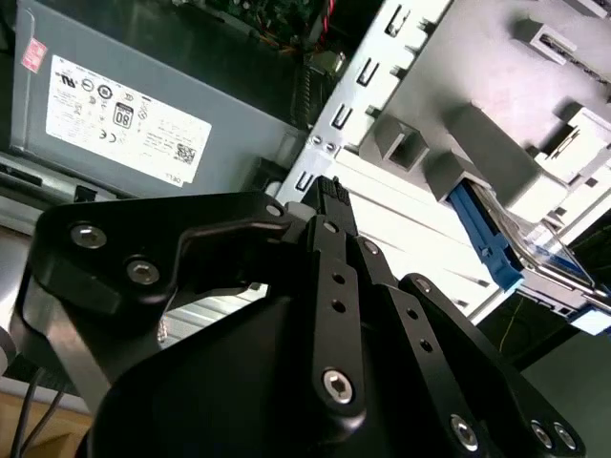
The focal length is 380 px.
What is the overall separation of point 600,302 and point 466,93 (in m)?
0.194

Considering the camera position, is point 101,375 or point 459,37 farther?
point 459,37

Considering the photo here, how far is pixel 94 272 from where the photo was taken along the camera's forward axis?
0.219 feet

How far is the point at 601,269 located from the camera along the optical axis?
59.39 inches

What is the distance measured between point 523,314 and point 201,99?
6.074 ft

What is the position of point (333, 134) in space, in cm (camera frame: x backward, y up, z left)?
(-17.6, 4.4, -1.4)

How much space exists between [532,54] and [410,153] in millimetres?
125

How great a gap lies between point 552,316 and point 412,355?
77.02 inches

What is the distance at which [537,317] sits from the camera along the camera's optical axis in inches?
65.81

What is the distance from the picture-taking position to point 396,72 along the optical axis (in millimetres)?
324

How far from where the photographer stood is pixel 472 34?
301mm

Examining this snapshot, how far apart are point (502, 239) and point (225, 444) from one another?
0.261 meters

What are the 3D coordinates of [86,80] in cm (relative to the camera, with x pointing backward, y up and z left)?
(-17.9, 7.0, 10.4)

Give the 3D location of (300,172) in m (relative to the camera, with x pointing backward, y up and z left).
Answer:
(-0.189, 0.027, 0.002)

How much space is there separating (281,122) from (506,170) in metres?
0.156

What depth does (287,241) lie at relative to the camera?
11.3cm

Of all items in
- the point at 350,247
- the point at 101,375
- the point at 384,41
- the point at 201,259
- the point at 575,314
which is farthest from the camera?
the point at 575,314

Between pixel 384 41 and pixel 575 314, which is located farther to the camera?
pixel 575 314

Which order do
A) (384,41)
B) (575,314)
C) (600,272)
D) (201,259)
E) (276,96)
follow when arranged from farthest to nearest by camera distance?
1. (600,272)
2. (575,314)
3. (276,96)
4. (384,41)
5. (201,259)

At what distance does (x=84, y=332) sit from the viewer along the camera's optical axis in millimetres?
67

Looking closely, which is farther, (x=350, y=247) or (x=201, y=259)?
(x=350, y=247)

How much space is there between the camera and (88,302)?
68 millimetres

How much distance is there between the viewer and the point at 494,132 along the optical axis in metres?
0.284
